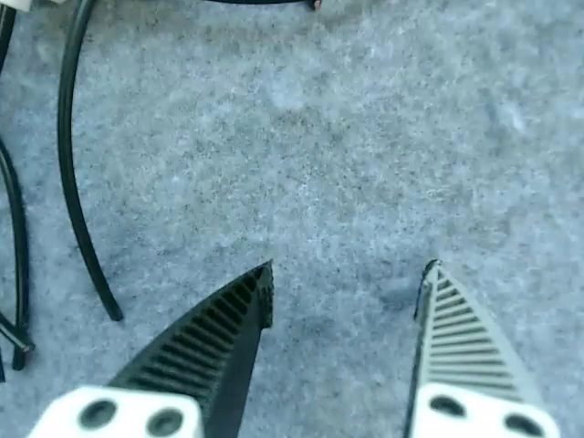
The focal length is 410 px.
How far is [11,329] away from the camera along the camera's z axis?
139 millimetres

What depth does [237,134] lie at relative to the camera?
134 mm

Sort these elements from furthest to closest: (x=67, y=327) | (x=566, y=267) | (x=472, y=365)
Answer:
1. (x=67, y=327)
2. (x=566, y=267)
3. (x=472, y=365)

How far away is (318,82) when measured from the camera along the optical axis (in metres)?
0.131

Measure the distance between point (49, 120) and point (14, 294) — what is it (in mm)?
62

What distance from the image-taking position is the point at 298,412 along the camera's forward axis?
0.409 feet

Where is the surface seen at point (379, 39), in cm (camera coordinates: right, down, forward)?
(2.7, -5.6, 12.9)

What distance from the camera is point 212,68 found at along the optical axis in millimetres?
137

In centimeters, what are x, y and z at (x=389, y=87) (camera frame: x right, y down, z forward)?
(3.0, -4.1, 12.8)

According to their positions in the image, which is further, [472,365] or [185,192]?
[185,192]

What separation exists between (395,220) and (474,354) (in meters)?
0.047

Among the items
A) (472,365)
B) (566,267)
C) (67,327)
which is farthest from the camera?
(67,327)

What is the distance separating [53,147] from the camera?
14.5 cm

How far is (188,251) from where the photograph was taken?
0.441ft

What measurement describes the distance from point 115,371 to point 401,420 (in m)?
0.091

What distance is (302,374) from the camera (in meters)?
0.125

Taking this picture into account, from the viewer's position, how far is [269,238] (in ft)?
0.428

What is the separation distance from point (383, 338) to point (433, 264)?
0.087ft

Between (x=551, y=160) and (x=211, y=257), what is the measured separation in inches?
4.16

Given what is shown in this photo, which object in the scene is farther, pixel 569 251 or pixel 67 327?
pixel 67 327

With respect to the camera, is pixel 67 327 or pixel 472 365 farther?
pixel 67 327

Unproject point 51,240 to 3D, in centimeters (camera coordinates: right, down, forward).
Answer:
(-8.2, 0.7, 14.2)

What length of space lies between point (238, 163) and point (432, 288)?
70 millimetres
